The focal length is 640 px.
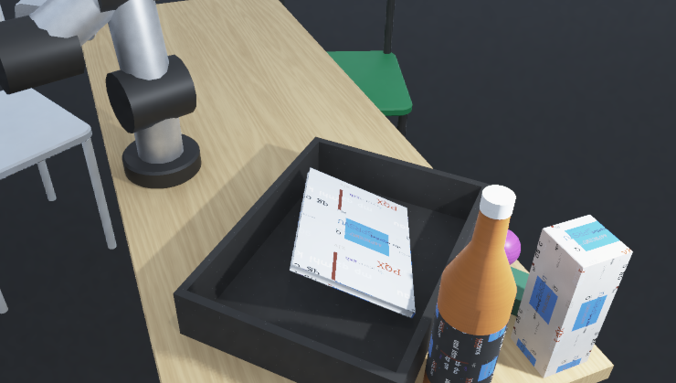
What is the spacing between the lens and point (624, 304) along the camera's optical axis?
78.42 inches

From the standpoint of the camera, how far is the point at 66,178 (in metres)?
2.42

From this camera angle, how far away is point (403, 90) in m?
2.08

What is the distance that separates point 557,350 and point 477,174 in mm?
1793

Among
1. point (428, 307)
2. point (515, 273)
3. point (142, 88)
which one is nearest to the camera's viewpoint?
point (428, 307)

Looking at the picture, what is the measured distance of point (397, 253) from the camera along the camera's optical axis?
91.0 cm

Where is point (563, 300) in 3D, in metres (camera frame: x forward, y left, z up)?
(0.722, -0.252, -0.122)

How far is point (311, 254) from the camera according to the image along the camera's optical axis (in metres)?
0.82

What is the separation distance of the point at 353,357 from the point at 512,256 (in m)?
0.32

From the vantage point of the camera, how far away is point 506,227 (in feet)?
1.97

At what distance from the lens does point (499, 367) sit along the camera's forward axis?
2.640ft

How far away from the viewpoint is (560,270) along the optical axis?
0.71 metres

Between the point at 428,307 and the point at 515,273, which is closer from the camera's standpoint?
the point at 428,307

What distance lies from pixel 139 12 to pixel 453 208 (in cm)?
56.8

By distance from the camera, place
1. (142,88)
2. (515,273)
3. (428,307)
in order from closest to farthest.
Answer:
(428,307)
(515,273)
(142,88)

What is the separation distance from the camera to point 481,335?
65.3 centimetres

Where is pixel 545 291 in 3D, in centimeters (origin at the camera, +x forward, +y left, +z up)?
(74.8, -24.1, -11.6)

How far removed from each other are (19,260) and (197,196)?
1302mm

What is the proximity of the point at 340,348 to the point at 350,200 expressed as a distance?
0.24 metres

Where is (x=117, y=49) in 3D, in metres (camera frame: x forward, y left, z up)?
(0.968, 0.338, 0.217)

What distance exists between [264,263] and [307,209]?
0.11 meters

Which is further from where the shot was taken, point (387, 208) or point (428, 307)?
point (387, 208)
